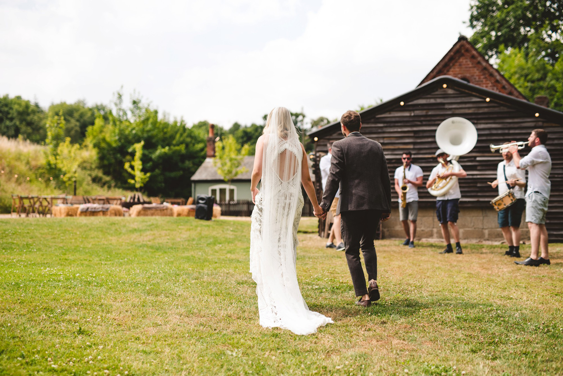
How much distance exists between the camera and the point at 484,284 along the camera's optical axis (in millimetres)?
5844

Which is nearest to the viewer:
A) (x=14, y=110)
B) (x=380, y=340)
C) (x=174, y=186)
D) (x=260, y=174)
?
(x=380, y=340)

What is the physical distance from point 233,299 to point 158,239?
682 centimetres

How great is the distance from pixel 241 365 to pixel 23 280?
154 inches

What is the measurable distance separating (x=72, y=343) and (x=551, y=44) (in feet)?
124

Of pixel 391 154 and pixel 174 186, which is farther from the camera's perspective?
pixel 174 186

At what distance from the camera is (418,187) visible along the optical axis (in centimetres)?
1110

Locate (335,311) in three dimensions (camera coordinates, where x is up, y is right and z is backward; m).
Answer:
(-1.34, 0.58, -4.52)

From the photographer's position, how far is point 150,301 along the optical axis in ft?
15.4

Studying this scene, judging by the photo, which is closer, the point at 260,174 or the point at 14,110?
the point at 260,174

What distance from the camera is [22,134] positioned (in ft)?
170

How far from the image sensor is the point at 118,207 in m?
18.0

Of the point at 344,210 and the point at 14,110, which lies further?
the point at 14,110

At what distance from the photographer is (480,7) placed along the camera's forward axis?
35062 mm

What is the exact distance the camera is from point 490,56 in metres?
35.1

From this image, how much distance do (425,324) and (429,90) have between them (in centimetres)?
1000

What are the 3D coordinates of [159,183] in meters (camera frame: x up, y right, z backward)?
(0.38, -11.02, -37.47)

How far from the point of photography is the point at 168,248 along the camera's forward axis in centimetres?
990

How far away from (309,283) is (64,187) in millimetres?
25943

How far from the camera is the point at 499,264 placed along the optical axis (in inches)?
299

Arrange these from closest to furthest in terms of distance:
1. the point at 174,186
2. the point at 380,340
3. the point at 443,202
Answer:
the point at 380,340 → the point at 443,202 → the point at 174,186

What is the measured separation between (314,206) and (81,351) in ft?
8.82

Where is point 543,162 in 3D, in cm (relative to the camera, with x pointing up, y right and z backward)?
(44, 458, -728)
